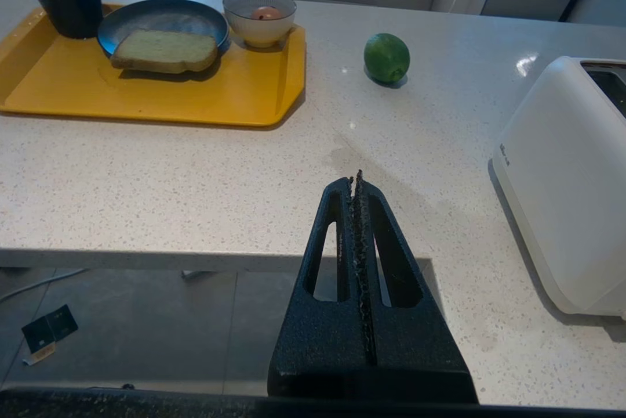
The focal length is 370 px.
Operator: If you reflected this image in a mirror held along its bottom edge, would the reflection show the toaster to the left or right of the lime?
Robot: Right.
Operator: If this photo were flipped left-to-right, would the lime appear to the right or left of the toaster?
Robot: Right.
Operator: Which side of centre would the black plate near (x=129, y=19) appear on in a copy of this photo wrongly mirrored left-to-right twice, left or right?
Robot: Left.
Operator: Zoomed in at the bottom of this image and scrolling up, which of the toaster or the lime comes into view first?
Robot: The toaster.
